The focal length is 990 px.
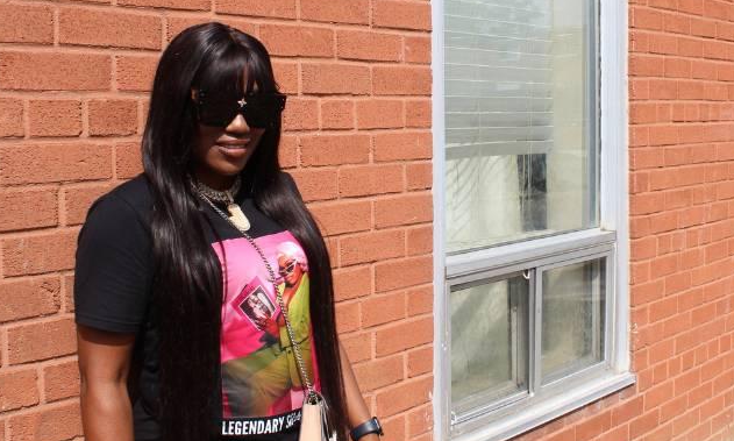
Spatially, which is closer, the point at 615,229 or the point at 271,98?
the point at 271,98

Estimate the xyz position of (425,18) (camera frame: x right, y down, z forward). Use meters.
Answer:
(0.19, -0.65, 3.18)

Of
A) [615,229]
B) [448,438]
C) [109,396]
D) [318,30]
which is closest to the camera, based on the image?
[109,396]

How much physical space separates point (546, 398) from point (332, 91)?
1689 mm

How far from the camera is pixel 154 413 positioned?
211cm

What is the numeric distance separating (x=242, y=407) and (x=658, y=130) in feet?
9.22

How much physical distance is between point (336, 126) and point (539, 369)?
1.52 metres

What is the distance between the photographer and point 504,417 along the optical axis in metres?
3.67

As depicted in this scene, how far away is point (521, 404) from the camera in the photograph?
12.4ft

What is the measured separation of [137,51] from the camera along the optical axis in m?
2.37

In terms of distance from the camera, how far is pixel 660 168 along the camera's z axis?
4.38 m

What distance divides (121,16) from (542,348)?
232 centimetres

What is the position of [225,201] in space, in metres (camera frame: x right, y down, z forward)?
(-0.32, -0.04, 2.25)

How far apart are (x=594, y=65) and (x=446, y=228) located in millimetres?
1227

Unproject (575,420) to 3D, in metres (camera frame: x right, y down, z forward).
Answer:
(0.83, 0.79, 3.96)

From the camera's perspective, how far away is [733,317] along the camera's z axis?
507cm

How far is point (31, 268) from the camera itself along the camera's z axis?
7.19 ft

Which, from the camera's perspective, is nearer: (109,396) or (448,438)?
(109,396)

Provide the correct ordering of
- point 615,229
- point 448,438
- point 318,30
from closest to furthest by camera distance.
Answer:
1. point 318,30
2. point 448,438
3. point 615,229

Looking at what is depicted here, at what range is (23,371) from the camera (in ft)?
7.17

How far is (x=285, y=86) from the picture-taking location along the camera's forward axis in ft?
9.01

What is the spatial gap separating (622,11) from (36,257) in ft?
9.21

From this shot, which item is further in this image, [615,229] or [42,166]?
[615,229]
